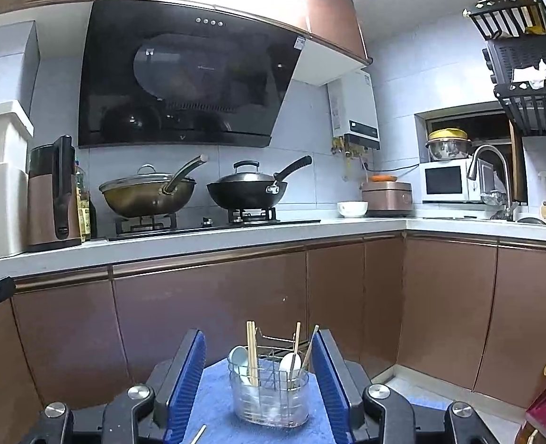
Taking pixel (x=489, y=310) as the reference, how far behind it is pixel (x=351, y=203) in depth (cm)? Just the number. 71.4
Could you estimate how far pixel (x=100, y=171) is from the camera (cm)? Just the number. 104.0
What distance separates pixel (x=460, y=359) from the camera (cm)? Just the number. 96.6
